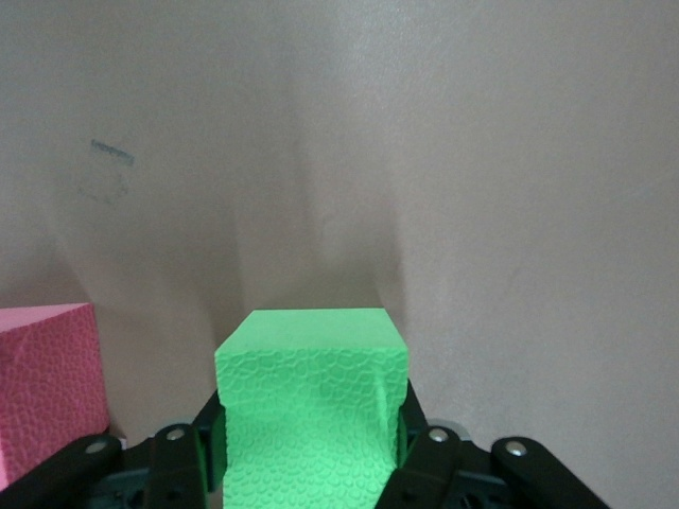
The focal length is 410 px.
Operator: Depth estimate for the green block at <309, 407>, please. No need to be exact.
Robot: around 13 centimeters
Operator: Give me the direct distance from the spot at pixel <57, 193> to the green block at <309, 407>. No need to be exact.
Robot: around 15 centimeters
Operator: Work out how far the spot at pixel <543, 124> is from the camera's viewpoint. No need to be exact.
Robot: around 18 centimeters
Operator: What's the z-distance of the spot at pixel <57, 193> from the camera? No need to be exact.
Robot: around 18 centimeters
